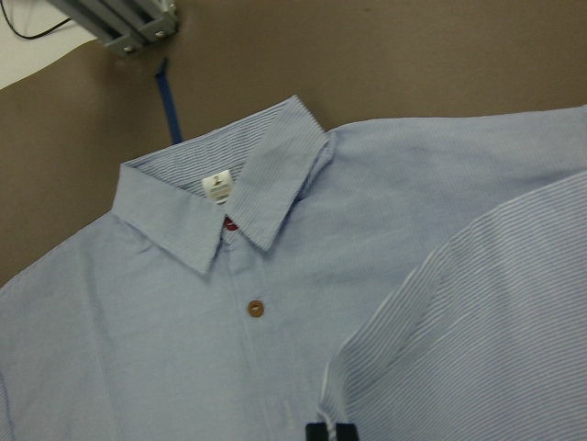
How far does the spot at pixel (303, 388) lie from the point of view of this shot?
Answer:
roughly 12.1 inches
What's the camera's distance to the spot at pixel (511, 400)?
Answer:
roughly 9.8 inches
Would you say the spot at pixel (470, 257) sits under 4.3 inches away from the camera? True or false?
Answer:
false
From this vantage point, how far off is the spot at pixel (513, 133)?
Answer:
roughly 11.6 inches
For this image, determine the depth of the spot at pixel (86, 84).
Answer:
roughly 15.6 inches
